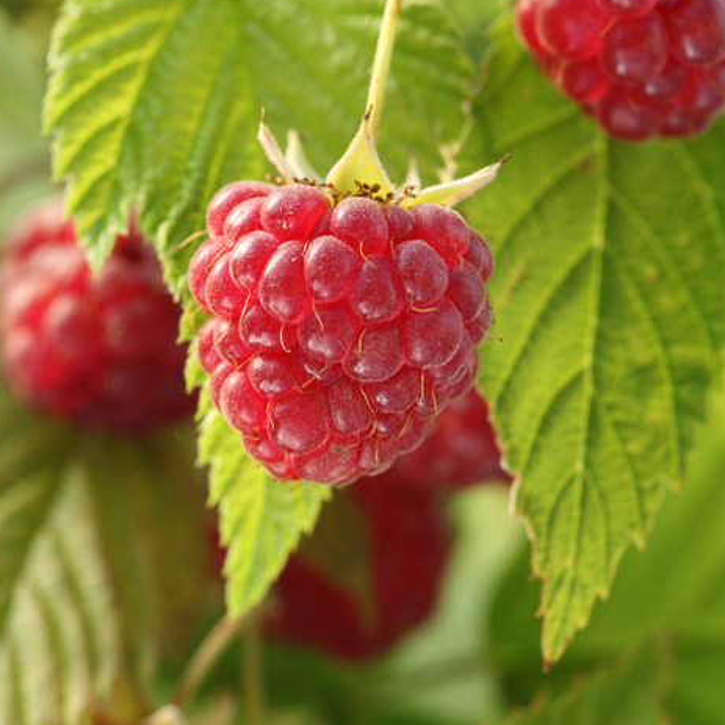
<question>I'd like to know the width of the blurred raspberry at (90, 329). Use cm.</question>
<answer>Around 1.7 cm across.</answer>
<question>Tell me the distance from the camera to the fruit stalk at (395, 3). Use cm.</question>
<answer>It's about 14.2 cm away.</answer>
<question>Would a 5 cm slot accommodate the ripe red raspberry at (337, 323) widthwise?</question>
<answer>yes</answer>
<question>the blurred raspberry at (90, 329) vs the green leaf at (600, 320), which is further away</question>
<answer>The blurred raspberry is more distant.</answer>
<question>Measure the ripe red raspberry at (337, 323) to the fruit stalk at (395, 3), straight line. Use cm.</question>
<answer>That's roughly 2.2 cm.</answer>
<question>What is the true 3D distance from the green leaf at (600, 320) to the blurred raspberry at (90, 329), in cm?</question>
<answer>About 4.9 cm.</answer>
